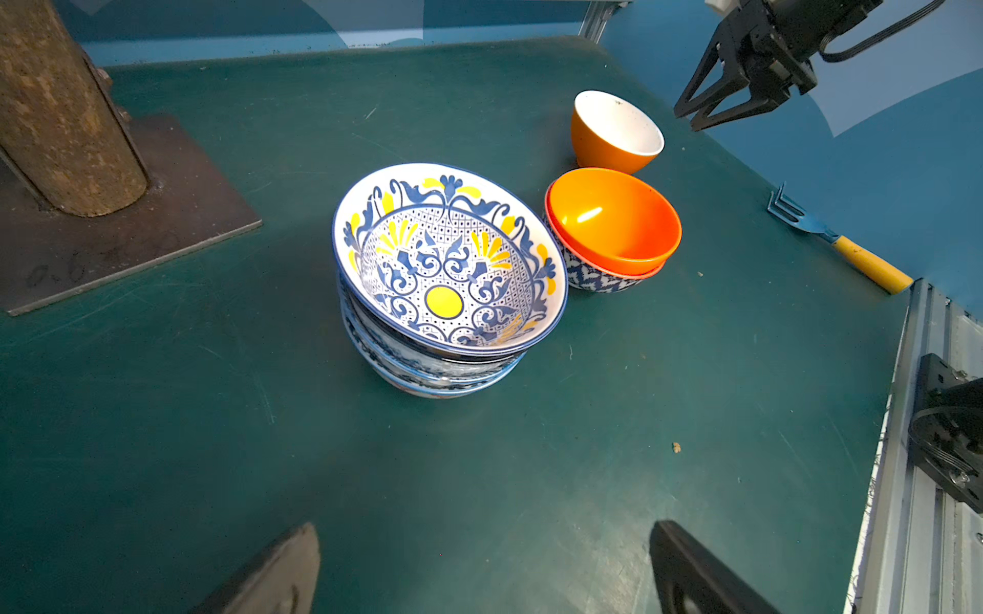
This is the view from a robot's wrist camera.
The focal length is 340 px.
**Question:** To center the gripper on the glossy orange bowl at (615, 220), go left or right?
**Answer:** Right

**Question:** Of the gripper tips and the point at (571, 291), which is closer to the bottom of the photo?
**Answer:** The gripper tips

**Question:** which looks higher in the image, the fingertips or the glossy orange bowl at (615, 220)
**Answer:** The glossy orange bowl at (615, 220)

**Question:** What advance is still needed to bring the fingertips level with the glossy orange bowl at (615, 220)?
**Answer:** 26.2 cm

